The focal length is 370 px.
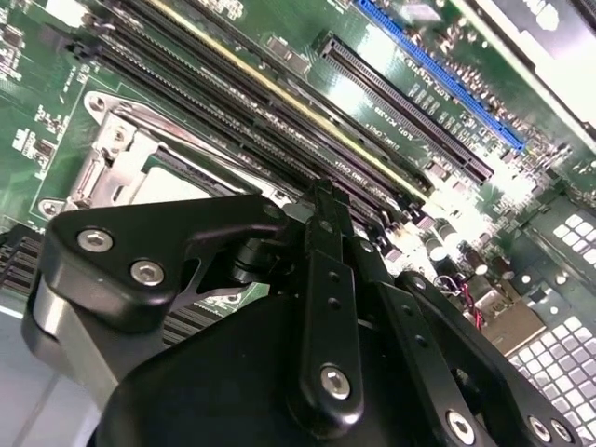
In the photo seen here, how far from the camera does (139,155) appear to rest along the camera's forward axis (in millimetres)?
145

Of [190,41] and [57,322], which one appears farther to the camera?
[190,41]

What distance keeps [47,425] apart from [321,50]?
0.630 ft

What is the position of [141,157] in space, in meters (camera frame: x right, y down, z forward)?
(-0.062, -0.025, 0.146)

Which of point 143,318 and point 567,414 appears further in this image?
point 567,414

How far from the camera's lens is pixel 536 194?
0.569 feet

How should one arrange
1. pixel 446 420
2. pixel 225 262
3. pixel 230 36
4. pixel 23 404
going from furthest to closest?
1. pixel 23 404
2. pixel 230 36
3. pixel 225 262
4. pixel 446 420

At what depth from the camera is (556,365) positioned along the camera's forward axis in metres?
0.16

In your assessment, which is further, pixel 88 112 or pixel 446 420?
pixel 88 112

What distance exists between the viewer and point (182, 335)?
0.21 meters

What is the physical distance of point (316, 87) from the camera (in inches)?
5.63

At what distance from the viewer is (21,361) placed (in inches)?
6.72

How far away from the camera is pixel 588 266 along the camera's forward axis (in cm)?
14.8

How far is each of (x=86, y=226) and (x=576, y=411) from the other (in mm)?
185

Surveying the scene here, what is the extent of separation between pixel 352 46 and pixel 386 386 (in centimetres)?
11.6

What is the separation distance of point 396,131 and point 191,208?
9.6 cm

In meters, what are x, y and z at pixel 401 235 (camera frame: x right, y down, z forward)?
(0.045, 0.006, 0.159)

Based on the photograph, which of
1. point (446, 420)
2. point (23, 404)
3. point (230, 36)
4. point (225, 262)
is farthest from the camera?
point (23, 404)

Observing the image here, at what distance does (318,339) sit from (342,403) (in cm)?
1.3

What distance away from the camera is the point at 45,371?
0.17m

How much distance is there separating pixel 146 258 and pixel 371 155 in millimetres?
103

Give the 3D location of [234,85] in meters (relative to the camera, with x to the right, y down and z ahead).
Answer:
(-0.023, -0.051, 0.137)

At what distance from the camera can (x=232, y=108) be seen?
0.14 meters
